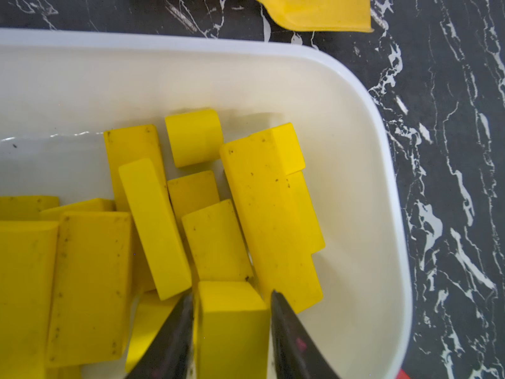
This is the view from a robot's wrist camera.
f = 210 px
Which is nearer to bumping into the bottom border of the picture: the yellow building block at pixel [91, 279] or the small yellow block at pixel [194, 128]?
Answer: The yellow building block.
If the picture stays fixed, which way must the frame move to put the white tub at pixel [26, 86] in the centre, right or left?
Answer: Left.
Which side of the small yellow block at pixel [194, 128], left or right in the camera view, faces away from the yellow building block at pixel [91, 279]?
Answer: Right.
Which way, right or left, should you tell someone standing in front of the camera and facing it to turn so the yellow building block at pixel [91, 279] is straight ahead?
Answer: Right.
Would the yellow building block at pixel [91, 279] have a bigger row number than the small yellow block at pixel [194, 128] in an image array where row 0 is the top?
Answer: Yes.
